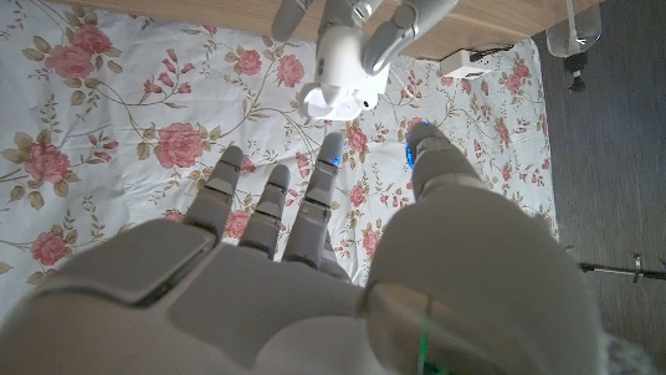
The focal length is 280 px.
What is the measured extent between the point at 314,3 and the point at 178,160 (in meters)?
0.368

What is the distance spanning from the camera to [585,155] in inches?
60.84

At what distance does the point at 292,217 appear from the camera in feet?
2.010

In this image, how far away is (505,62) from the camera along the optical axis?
0.959 metres

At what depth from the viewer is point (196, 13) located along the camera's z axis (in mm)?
487

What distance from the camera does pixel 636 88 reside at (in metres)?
1.419

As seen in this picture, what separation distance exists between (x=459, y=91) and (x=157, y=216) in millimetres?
864

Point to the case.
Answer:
(339, 71)

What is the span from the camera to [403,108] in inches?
30.04

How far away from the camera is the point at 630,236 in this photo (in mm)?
1466

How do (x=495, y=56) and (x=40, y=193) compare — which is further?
(x=495, y=56)

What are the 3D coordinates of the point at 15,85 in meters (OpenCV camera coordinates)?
(-0.489, -0.145, 0.414)

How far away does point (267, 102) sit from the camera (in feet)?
1.940

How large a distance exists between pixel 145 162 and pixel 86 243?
0.157m

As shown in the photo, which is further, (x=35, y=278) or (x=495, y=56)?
(x=495, y=56)

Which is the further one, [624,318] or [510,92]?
[624,318]

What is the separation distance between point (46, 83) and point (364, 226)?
642mm

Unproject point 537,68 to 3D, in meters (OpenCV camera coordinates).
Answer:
(0.724, -0.388, 1.021)
